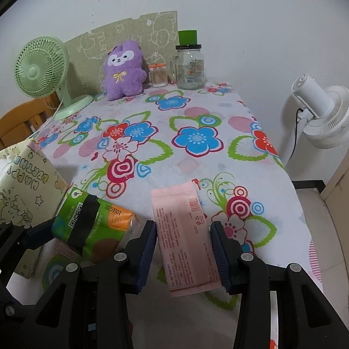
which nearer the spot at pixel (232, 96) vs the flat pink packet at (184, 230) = The flat pink packet at (184, 230)
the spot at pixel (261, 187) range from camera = 18.2 centimetres
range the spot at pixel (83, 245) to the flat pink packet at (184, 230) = 8.1 centimetres
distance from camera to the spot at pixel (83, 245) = 10.6 centimetres
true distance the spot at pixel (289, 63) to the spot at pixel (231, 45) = 24.8 centimetres
